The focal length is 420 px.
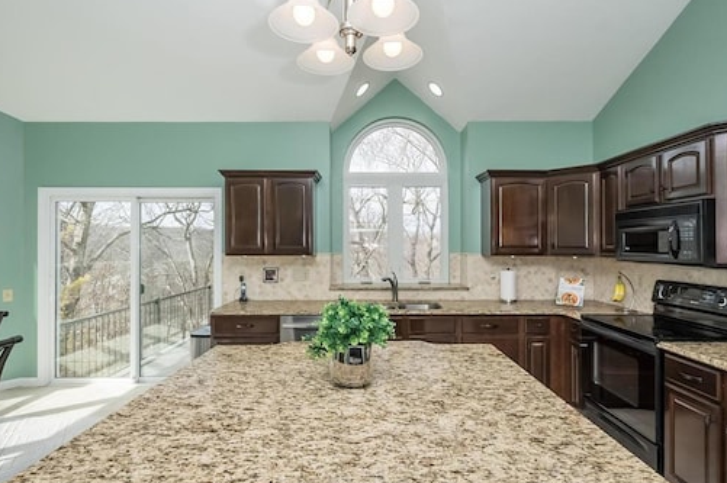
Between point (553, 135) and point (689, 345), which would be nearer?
point (689, 345)

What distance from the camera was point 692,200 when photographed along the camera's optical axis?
106 inches

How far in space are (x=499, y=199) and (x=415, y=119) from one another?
1389 millimetres

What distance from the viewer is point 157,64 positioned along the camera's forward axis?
12.6 ft

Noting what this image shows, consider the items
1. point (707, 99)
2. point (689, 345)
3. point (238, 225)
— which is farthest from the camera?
point (238, 225)

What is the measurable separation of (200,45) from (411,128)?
7.78 feet

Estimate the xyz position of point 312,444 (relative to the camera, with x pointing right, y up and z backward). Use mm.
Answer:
(-140, -558, -1138)

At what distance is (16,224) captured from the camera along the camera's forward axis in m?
4.40

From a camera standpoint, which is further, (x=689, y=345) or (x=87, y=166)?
(x=87, y=166)

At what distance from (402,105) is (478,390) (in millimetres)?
3934

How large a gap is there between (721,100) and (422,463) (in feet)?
11.7

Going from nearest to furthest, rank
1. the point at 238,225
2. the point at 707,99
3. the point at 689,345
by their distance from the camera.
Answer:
the point at 689,345 < the point at 707,99 < the point at 238,225

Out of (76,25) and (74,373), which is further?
(74,373)

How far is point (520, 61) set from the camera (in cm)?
395

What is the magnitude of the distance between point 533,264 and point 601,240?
858 mm

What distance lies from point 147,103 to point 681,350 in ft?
15.8

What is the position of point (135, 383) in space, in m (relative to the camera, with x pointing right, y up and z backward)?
(-2.46, -1.54, -4.46)

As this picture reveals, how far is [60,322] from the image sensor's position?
14.9 feet

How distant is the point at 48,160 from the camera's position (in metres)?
4.52

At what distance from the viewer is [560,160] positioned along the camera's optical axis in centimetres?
468

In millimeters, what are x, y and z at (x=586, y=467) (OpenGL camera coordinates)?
(543, -553, -1029)

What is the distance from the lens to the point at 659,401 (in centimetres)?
252

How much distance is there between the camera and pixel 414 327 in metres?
3.87
